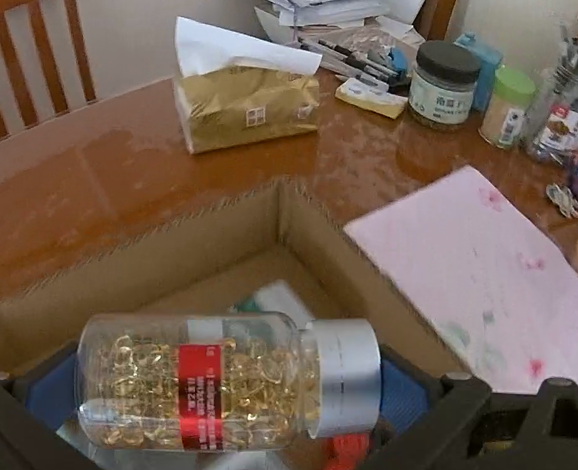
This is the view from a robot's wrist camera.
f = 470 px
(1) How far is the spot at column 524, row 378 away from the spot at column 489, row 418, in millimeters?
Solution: 257 mm
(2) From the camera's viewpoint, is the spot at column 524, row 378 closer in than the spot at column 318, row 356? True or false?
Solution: False
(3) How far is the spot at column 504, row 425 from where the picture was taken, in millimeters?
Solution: 87 mm
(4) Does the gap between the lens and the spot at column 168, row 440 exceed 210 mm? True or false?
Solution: False
